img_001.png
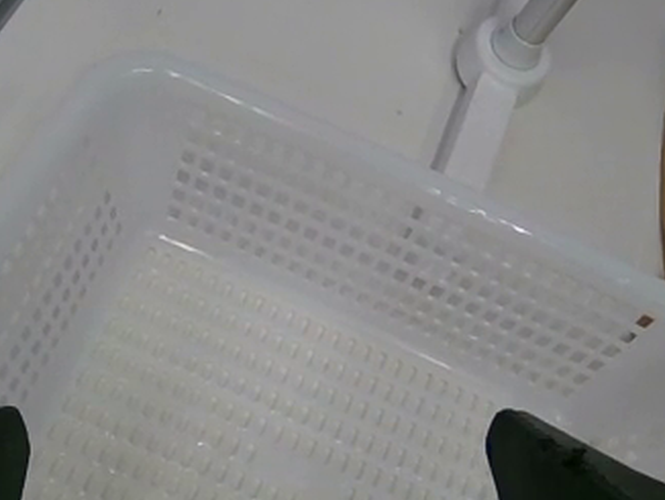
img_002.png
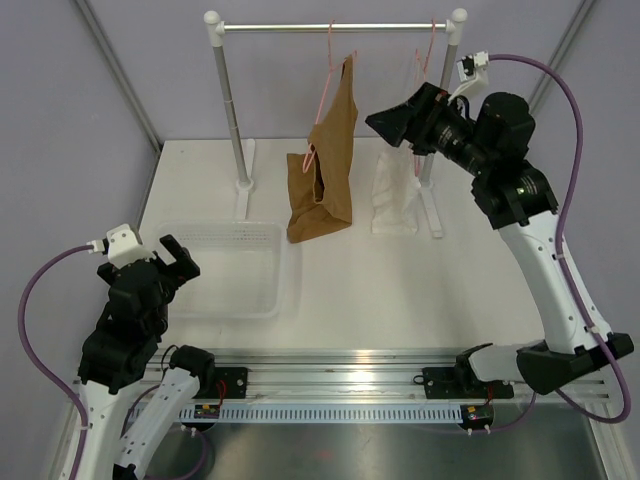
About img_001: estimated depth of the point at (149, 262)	438 millimetres.
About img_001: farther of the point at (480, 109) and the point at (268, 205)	The point at (480, 109).
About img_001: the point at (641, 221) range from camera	546 millimetres.
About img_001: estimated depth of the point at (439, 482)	422 millimetres.
